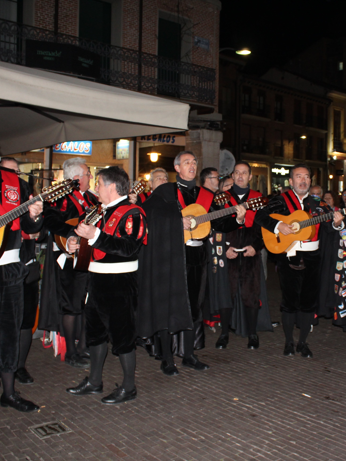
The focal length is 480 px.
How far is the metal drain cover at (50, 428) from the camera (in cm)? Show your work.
Endpoints: (29, 427), (71, 431)
Real span ≈ 31.9 cm
Span in the image = √((71 − 29)² + (431 − 427)²) = 42 px
Depth = focal length × real span / span in the image = 480 × 31.9 / 42 = 364.6 cm
